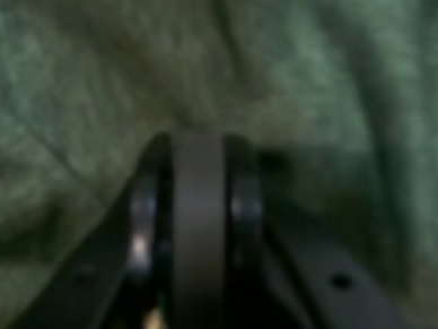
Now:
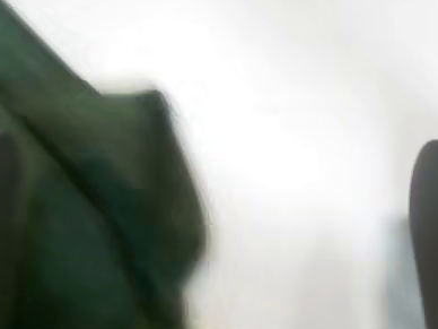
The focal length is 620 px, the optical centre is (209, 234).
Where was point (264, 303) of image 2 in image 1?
out of view
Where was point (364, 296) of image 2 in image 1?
out of view
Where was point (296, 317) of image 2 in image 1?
out of view
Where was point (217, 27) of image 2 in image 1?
out of view
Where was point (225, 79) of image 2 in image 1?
out of view
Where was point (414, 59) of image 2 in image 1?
out of view
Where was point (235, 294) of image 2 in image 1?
out of view
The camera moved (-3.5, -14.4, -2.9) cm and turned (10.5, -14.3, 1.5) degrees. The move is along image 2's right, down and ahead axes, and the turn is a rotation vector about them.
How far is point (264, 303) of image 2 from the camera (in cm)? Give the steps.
Match in image 1: out of view, so can't triangulate
Estimated depth: about 15.4 cm
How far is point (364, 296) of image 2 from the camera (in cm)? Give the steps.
Match in image 1: out of view, so can't triangulate
Estimated depth: about 15.2 cm
